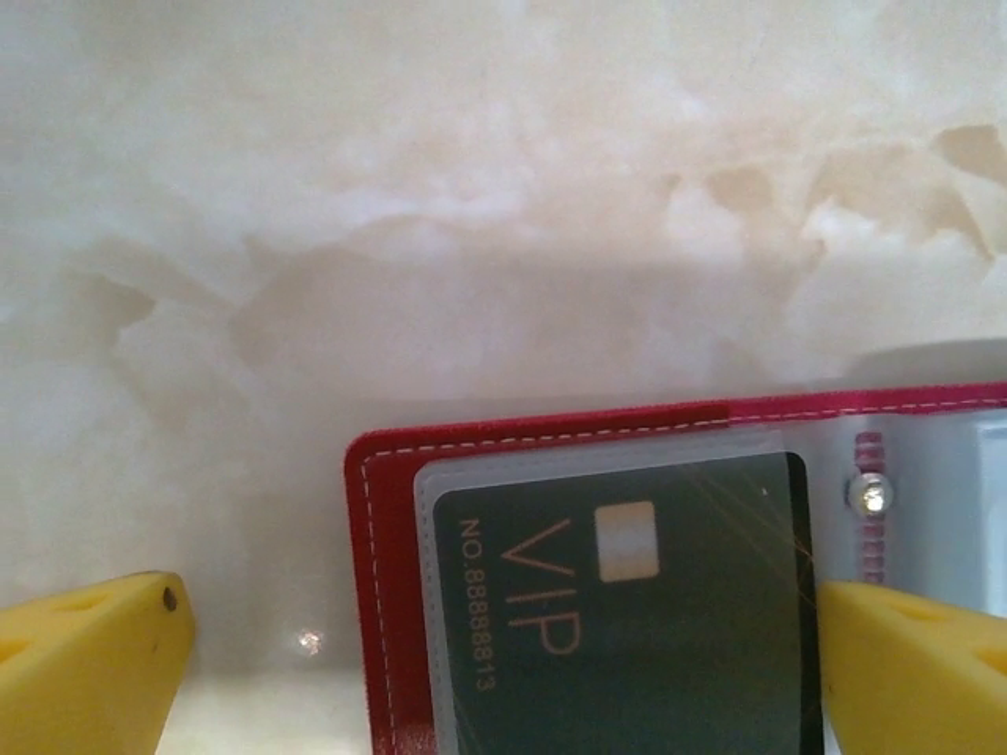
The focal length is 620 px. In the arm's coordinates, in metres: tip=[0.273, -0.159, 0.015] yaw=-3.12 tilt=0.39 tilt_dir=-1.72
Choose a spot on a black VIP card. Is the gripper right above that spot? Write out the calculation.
Black VIP card: at (630, 631)
Where the gripper would land: (498, 608)
Error right in the image ~ 0.018 m
Error up in the image ~ 0.000 m
Image right, in the arm's axes = (cos(yaw), sin(yaw)) = (cos(-3.12), sin(-3.12)) = (-1.000, -0.022)
Image up, in the arm's axes = (-sin(yaw), cos(yaw)) = (0.022, -1.000)
Move = error right * image right + error up * image up = 0.018 * (-1.000, -0.022) + 0.000 * (0.022, -1.000) = (-0.018, 0.000) m
Target = tip + move = (0.273, -0.159) + (-0.018, 0.000) = (0.255, -0.159) m
Distance to move = sqrt((-0.018)**2 + 0.000**2) = 0.018 m
Lined up (within 0.02 m)? 0.018 < 0.02, so yes
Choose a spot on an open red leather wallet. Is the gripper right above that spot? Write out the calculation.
Open red leather wallet: at (381, 598)
Where the gripper would land: (498, 608)
Error right in the image ~ -0.017 m
Error up in the image ~ 0.002 m
Image right, in the arm's axes = (cos(yaw), sin(yaw)) = (cos(-3.12), sin(-3.12)) = (-1.000, -0.022)
Image up, in the arm's axes = (-sin(yaw), cos(yaw)) = (0.022, -1.000)
Move = error right * image right + error up * image up = -0.017 * (-1.000, -0.022) + 0.002 * (0.022, -1.000) = (0.017, -0.002) m
Target = tip + move = (0.273, -0.159) + (0.017, -0.002) = (0.290, -0.161) m
Distance to move = sqrt(0.017**2 + (-0.002)**2) = 0.017 m
Lined up (within 0.02 m)? 0.017 < 0.02, so yes
